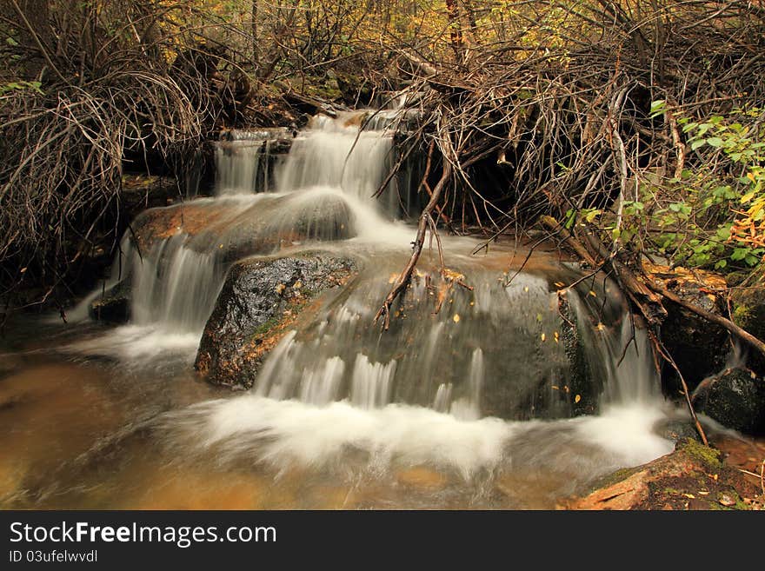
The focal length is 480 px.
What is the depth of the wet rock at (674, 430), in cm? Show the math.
Edges: (656, 433), (697, 429)
Actual size ≈ 31.0 cm
Apparent size = √((697 − 656)² + (433 − 429)²) = 41 px
Depth = focal length × actual size / apparent size = 480 × 31.0 / 41 = 362.9 cm
